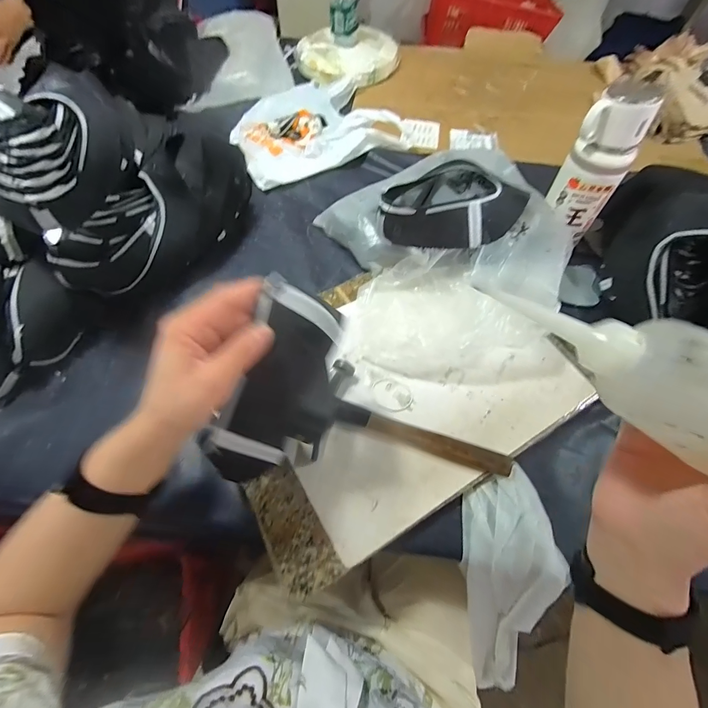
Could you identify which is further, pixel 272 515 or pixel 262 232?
pixel 262 232

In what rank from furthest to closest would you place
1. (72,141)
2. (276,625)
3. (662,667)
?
(276,625) > (72,141) > (662,667)

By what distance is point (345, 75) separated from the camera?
2.550ft

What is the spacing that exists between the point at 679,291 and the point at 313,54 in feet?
2.862

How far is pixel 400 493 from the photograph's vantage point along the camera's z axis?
0.398 m

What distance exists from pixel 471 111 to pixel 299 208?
1.595 ft

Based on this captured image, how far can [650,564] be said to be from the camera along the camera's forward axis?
0.698 feet

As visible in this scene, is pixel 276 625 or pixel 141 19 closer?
pixel 276 625

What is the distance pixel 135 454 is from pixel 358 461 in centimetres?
23.2

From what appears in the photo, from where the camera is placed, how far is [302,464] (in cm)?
41.3

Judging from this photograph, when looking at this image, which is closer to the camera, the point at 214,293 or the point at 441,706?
the point at 214,293

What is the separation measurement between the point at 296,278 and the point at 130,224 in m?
0.232

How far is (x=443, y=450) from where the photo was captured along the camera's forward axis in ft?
1.349

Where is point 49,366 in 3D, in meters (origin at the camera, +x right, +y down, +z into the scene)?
(-0.398, 0.017, 0.463)

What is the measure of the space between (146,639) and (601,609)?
952 millimetres

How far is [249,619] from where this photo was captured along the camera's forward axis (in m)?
0.444

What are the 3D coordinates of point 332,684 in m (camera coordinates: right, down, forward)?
(-0.016, 0.243, 0.261)

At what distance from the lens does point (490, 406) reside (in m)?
0.454

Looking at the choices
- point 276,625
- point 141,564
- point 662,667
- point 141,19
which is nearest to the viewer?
point 662,667

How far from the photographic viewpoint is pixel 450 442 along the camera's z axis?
413 mm

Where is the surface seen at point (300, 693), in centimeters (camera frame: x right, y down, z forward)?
(-3.7, 23.8, 24.8)

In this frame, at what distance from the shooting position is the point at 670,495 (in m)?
0.205

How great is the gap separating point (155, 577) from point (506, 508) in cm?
86.7
